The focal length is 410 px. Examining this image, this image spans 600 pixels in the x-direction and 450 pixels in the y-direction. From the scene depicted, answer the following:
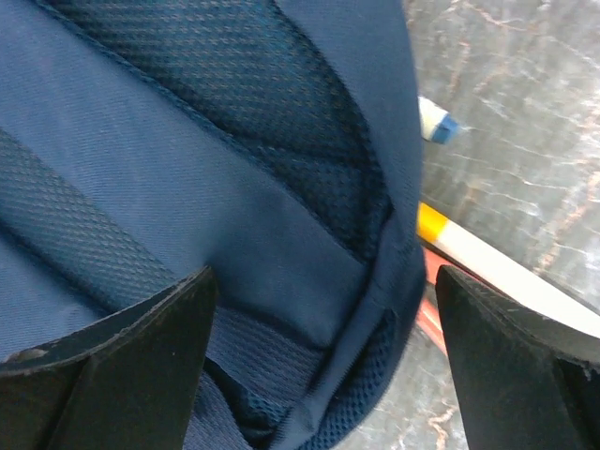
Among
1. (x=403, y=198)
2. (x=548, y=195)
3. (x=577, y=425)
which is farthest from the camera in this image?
(x=548, y=195)

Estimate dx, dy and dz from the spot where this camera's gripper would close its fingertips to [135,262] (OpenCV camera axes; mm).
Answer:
(-76, -4, 19)

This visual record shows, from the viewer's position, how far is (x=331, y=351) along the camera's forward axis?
0.136 metres

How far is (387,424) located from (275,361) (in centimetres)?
9.3

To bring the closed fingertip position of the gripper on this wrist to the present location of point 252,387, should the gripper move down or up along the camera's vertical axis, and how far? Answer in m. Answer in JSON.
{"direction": "down", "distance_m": 0.038}

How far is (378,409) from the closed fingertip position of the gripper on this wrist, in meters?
0.093

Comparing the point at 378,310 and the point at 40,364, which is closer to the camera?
the point at 40,364

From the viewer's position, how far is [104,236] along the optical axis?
17.1cm

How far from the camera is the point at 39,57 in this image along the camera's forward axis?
0.501 ft

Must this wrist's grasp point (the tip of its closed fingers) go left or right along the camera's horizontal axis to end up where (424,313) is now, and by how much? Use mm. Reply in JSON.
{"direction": "right", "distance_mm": 46}

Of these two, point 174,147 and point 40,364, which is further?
point 174,147

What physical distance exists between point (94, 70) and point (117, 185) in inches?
1.60

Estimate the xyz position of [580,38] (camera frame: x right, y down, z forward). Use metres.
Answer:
(0.101, -0.067, 0.137)

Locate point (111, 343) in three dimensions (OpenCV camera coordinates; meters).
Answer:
(-0.037, 0.024, 0.083)

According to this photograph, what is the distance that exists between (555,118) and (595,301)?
7.4 cm

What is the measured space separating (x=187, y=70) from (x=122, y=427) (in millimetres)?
111

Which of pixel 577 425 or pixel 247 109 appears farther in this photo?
pixel 247 109

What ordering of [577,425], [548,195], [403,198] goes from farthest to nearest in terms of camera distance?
[548,195], [403,198], [577,425]

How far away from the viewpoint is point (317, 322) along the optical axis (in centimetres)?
13.6

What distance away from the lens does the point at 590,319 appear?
0.498 feet

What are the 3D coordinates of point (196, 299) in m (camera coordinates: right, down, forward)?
(-0.032, 0.023, 0.128)

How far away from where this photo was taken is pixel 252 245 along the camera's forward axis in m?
0.142

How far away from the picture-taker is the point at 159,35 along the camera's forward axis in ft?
0.474

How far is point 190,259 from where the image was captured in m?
0.151

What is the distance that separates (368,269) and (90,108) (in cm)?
11.5

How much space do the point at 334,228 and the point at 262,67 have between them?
58 mm

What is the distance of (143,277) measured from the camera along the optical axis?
0.169 meters
